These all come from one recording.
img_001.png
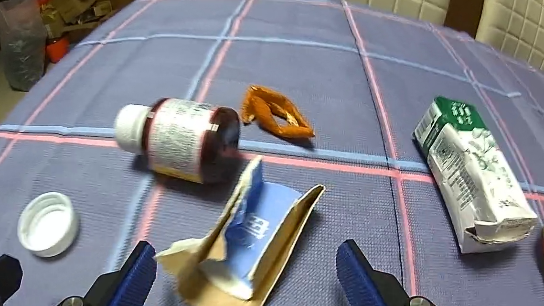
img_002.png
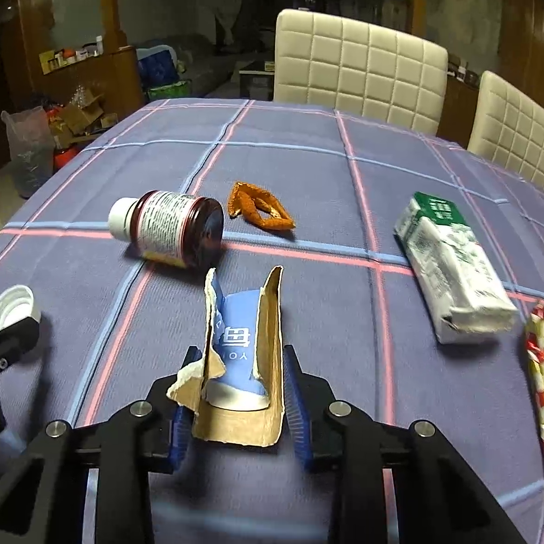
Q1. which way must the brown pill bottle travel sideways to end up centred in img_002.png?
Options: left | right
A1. right

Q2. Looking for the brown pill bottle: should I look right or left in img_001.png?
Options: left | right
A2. left

